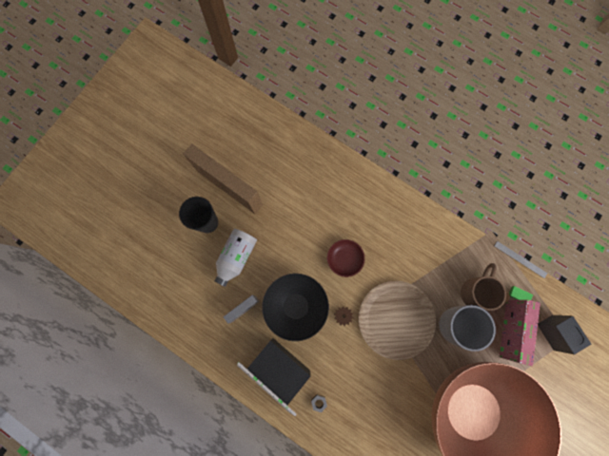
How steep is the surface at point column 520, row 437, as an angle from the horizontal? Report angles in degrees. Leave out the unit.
49
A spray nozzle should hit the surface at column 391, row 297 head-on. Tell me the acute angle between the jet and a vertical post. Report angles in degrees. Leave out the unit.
0
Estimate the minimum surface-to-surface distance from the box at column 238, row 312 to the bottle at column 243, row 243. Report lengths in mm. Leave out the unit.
55
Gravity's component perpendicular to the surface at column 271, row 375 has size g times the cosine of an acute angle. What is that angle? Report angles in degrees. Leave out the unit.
0
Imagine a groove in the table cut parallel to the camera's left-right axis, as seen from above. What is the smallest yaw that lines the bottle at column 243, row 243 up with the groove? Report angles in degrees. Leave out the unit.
64
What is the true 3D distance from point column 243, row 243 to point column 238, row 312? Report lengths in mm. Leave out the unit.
154
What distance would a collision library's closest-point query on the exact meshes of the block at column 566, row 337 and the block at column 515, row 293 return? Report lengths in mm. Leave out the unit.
50
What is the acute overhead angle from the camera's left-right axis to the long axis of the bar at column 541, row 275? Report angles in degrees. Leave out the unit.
35
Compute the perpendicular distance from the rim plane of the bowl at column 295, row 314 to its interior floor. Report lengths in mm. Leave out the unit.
59
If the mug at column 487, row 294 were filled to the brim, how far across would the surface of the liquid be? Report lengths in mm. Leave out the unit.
69
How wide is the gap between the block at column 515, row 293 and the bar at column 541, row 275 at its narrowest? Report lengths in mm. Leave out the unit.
52
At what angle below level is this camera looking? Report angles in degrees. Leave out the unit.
79
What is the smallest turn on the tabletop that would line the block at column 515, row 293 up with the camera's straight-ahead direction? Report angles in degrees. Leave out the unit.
65
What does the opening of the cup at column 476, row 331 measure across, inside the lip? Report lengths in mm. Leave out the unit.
88
